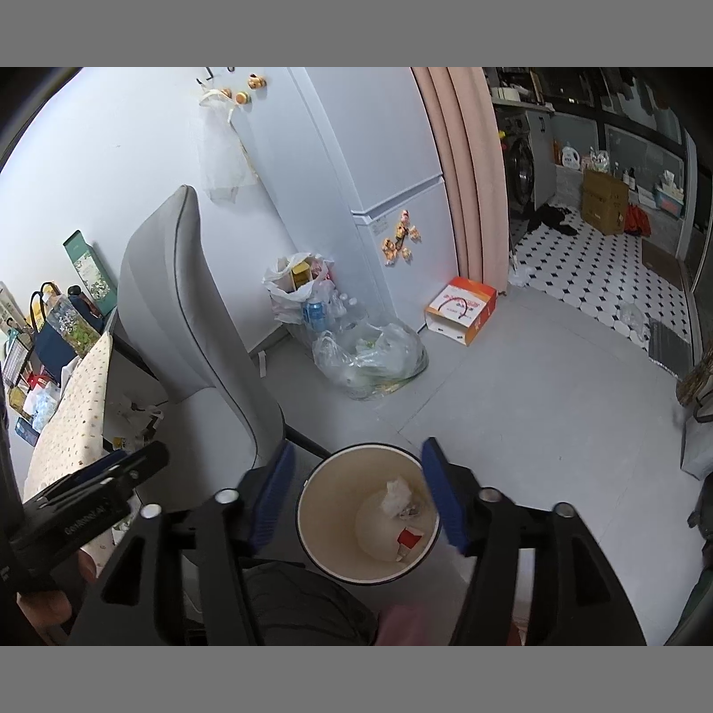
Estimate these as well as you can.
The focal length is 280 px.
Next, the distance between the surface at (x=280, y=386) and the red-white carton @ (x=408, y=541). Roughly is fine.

861 mm.

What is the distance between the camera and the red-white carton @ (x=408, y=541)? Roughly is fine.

516 mm.

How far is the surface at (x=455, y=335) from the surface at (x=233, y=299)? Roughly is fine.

955 mm.

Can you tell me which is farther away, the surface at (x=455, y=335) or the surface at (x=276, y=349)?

The surface at (x=276, y=349).

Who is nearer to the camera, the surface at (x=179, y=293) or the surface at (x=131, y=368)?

The surface at (x=179, y=293).

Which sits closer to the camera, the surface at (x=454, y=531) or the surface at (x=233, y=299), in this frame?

The surface at (x=454, y=531).

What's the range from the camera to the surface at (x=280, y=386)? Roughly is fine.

1178 mm.

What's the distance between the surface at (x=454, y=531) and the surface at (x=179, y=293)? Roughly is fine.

381 mm.

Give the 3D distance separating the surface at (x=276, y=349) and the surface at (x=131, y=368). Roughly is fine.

739 mm.

